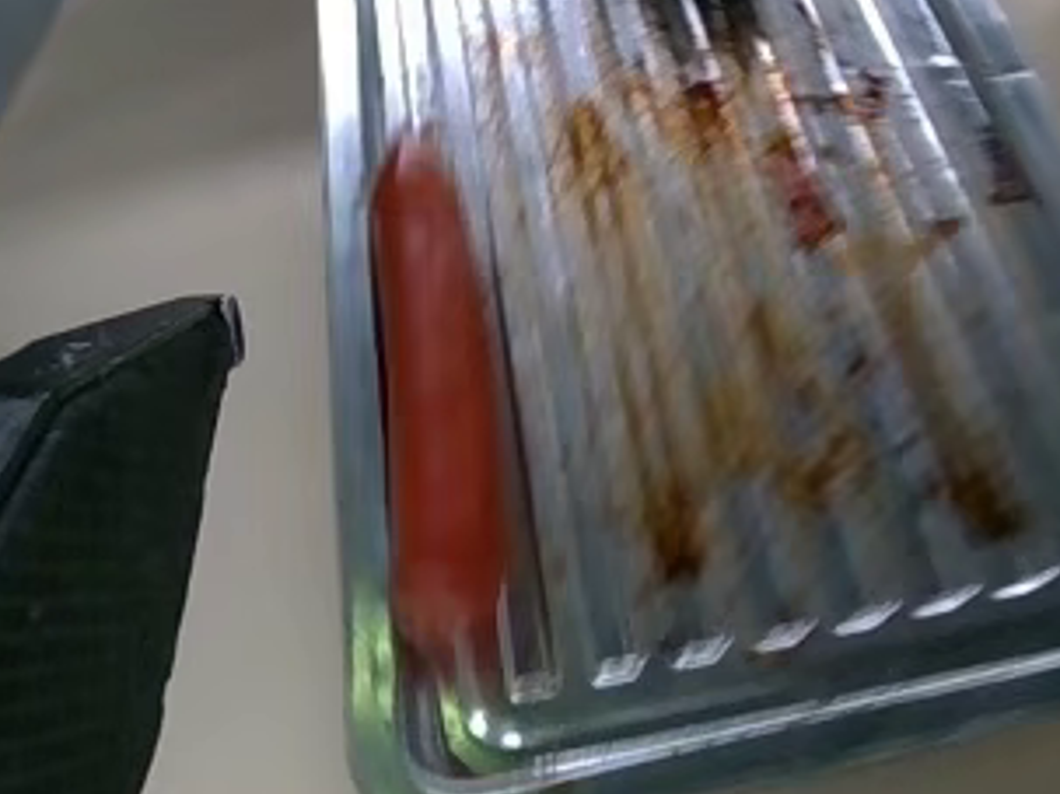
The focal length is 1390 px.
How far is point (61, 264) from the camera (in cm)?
32.6
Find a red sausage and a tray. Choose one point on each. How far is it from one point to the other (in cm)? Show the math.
Red sausage: at (442, 397), depth ≈ 25.1 cm
Tray: at (869, 484), depth ≈ 26.1 cm
Offset across the image ≈ 8.1 cm
Depth offset = 26.1 − 25.1 = 1.0 cm
Straight-line distance = √(offset across the image² + depth offset²) = √(8.1² + 1.0²) = 8.2 cm
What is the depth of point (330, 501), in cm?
28.0
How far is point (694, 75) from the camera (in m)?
0.328
